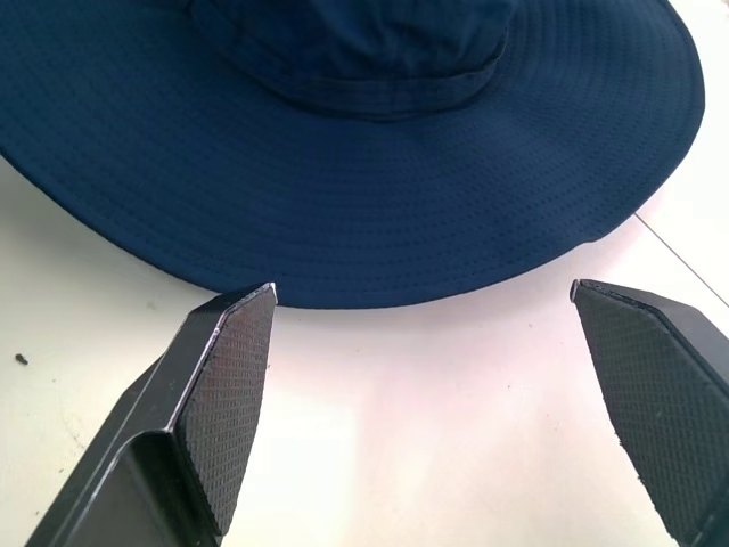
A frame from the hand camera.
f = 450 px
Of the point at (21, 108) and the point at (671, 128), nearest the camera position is the point at (21, 108).
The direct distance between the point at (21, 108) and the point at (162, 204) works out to six centimetres.
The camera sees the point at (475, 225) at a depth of seventeen centimetres.
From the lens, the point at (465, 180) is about seventeen centimetres away.
